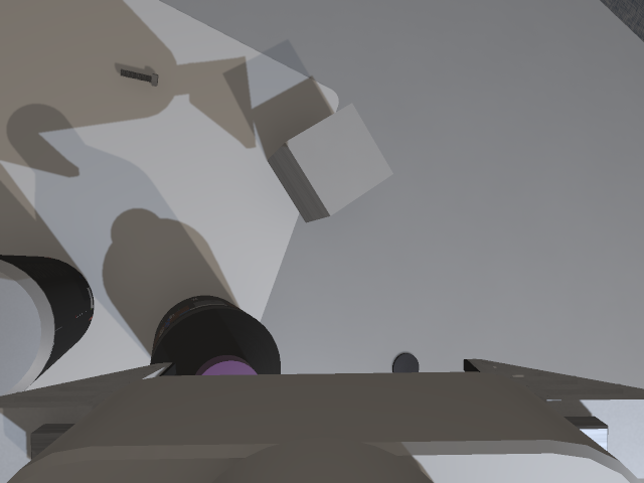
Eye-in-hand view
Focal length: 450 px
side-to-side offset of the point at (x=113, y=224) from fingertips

14.1 centimeters left

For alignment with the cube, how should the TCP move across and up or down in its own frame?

0.7 centimeters right; 9.2 centimeters up

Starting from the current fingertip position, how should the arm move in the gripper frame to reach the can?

11.7 centimeters left; 1.4 centimeters up; 2.4 centimeters forward

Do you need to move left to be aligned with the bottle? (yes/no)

yes

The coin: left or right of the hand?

right

